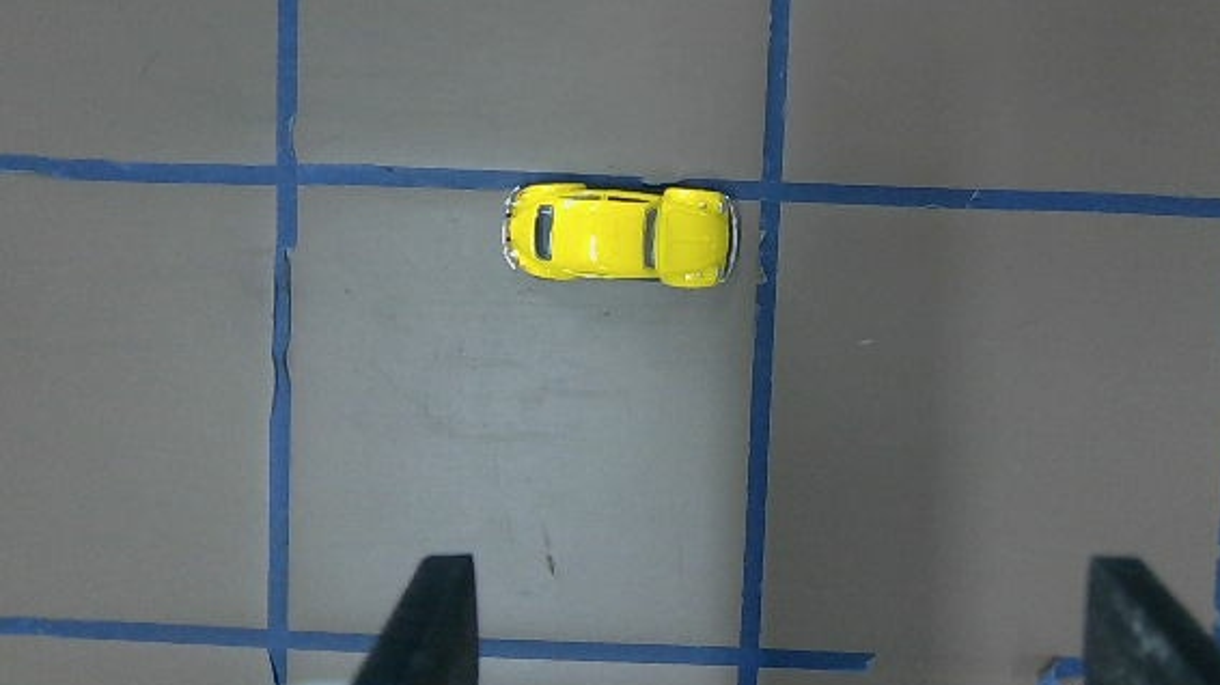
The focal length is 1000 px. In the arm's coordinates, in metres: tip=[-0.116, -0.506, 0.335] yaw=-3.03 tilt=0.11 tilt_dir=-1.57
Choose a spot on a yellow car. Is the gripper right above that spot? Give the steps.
Yellow car: pixel (567, 229)
Where the gripper would land: (719, 329)
Gap right in the image: about -0.070 m
Gap up in the image: about 0.053 m
Image right, in the arm's axes = (cos(yaw), sin(yaw)) = (cos(-3.03), sin(-3.03)) = (-0.994, -0.111)
Image up, in the arm's axes = (-sin(yaw), cos(yaw)) = (0.111, -0.994)
Move = gap right * image right + gap up * image up = -0.070 * (-0.994, -0.111) + 0.053 * (0.111, -0.994) = (0.075, -0.045) m
Goal = tip + move = (-0.116, -0.506) + (0.075, -0.045) = (-0.041, -0.551) m
Distance to move = sqrt(0.075^2 + (-0.045)^2) = 0.087 m
Lined up (within 0.02 m)? 0.087 >= 0.02, so no
